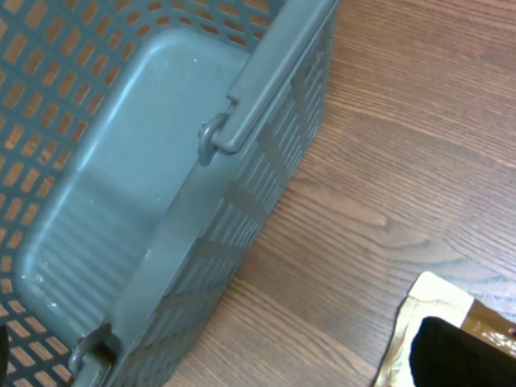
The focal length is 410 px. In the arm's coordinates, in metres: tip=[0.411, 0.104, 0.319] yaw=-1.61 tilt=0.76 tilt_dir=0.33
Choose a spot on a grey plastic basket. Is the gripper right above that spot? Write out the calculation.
Grey plastic basket: at (57, 122)
Spot straight below the gripper: (302, 306)
Gap right in the picture ≈ -0.238 m
Gap up in the picture ≈ 0.185 m
Picture right, in the arm's axes = (cos(yaw), sin(yaw)) = (cos(-1.61), sin(-1.61)) = (-0.039, -0.999)
Picture up, in the arm's axes = (-sin(yaw), cos(yaw)) = (0.999, -0.039)
Move = gap right * picture right + gap up * picture up = -0.238 * (-0.039, -0.999) + 0.185 * (0.999, -0.039) = (0.194, 0.231) m
Goal = tip + move = (0.411, 0.104) + (0.194, 0.231) = (0.605, 0.335) m
Length of the move = sqrt(0.194^2 + 0.231^2) = 0.302 m
Lined up (within 0.02 m)? 0.302 >= 0.02, so no
